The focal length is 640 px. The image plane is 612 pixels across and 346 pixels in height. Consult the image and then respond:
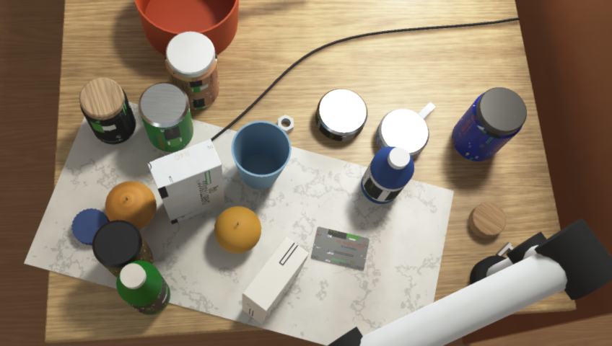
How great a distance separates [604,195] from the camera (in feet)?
3.358

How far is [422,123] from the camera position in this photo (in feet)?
3.499

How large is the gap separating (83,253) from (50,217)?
79 mm

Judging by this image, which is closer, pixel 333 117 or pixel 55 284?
pixel 55 284

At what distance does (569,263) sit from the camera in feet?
2.021

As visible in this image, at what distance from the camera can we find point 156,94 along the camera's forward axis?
953mm

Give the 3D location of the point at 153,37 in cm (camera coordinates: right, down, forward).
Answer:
(-25.1, -22.4, 105.6)

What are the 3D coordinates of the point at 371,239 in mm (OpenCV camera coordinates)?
(105, 107, 1027)

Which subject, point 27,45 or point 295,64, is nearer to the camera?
point 295,64

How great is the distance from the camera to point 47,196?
5.612 feet

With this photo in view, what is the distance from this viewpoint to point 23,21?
1869 millimetres

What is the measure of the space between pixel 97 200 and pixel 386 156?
453mm

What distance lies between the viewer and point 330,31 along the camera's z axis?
1146 mm

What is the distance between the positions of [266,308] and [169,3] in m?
0.600

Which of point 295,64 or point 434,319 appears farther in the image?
point 295,64

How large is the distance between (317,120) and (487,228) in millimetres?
328

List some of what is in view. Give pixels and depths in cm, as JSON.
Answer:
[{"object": "can", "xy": [341, 114], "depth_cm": 105.7}, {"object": "nut", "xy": [288, 120], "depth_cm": 107.3}, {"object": "USB stick", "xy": [426, 110], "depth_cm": 110.4}, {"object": "box", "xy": [189, 181], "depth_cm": 85.2}]

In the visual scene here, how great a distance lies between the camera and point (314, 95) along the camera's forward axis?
110.3 centimetres
